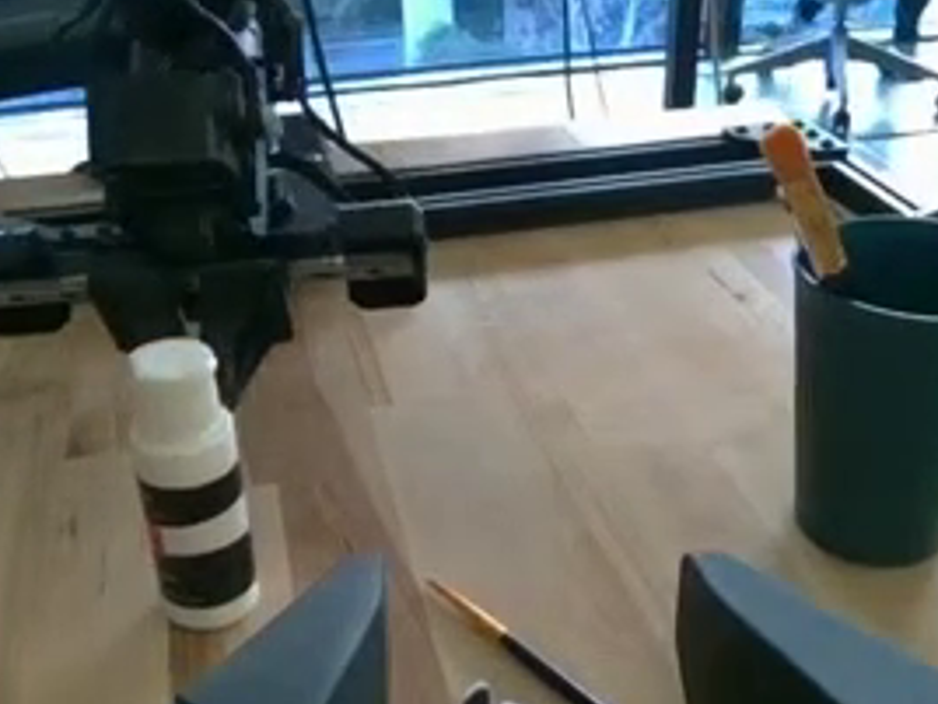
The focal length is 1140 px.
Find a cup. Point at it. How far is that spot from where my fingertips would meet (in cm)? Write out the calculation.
Where the fingertips would meet: pixel (557, 592), depth ≈ 10.9 cm
Cup: pixel (911, 397), depth ≈ 36.2 cm
Ahead = object depth - fingertip depth = 36.2 - 10.9 = 25.3 cm
Right of the fingertips ≈ 13.8 cm
Down from the fingertips ≈ -1.9 cm
Total distance = √(ahead² + right² + down²) = √(25.3² + 13.8² + (-1.9)²) = 28.9 cm
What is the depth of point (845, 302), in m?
0.356
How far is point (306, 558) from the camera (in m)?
0.423
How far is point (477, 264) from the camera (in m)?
0.642
